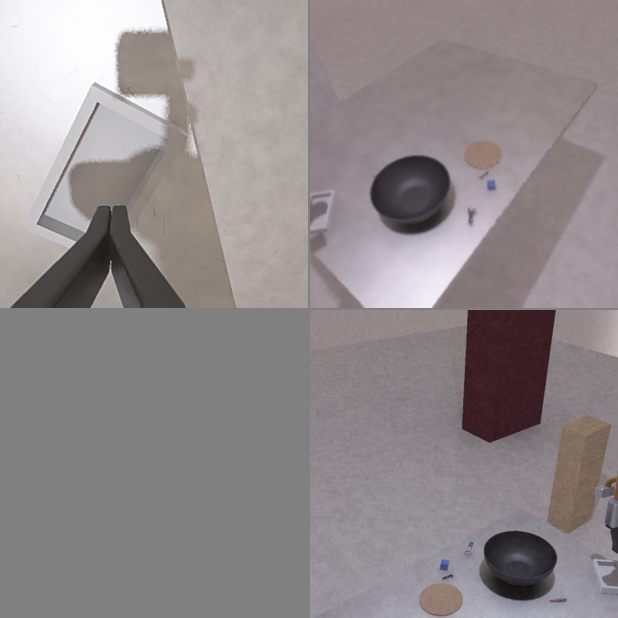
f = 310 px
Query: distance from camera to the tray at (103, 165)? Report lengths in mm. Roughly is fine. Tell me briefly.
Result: The scene depth at the tray at (103, 165) is 204 millimetres.
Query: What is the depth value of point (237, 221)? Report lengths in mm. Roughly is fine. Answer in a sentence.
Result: The estimated depth of point (237, 221) from the camera is 1095 millimetres.
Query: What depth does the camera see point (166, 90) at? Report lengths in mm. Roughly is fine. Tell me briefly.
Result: Point (166, 90) has a depth from the camera of 194 millimetres.
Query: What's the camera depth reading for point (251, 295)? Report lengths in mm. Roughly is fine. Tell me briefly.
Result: Measured from the camera, point (251, 295) is 1210 millimetres away.
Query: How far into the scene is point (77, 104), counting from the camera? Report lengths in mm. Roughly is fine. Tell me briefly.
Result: Looking through the camera, point (77, 104) is about 192 millimetres away.
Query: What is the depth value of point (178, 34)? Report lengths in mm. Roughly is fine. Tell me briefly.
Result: Along the camera's viewing axis, point (178, 34) is 881 millimetres out.
